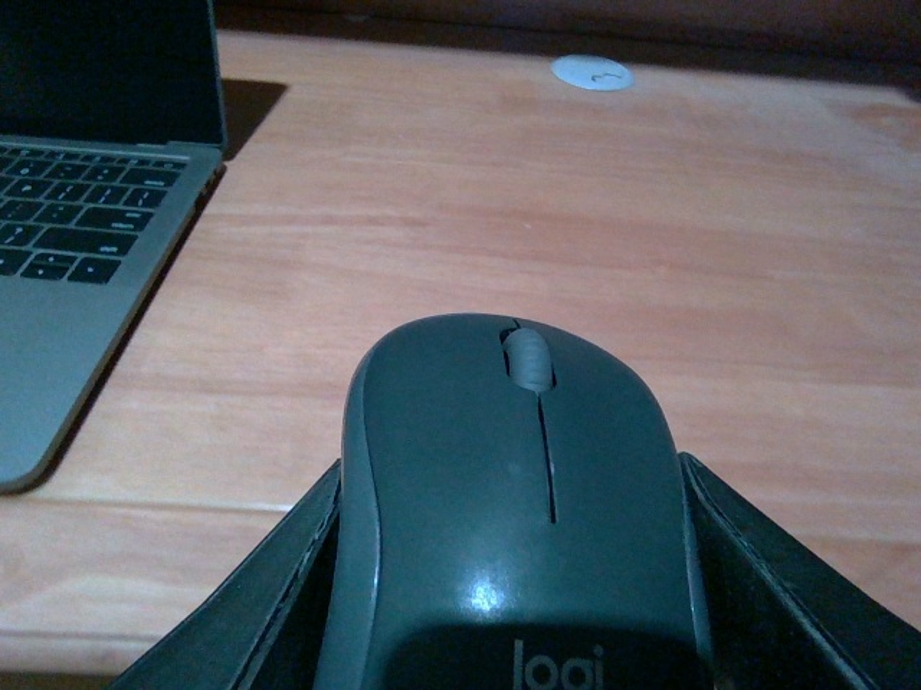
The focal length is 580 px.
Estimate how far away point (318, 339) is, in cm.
24.1
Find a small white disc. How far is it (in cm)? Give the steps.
Location: (590, 71)
Edge pixels: (551, 68), (634, 78)
Span in the image = sqrt((634 - 551)^2 + (78 - 68)^2) = 84 px
True span: about 6.9 cm
Depth = focal length * true span / span in the image = 580 * 6.9 / 84 = 47.6 cm
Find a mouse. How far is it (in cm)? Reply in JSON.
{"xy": [507, 555], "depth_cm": 7.1}
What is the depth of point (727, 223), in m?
0.335
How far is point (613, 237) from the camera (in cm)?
31.3
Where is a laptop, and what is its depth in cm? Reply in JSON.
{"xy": [85, 216], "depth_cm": 26.7}
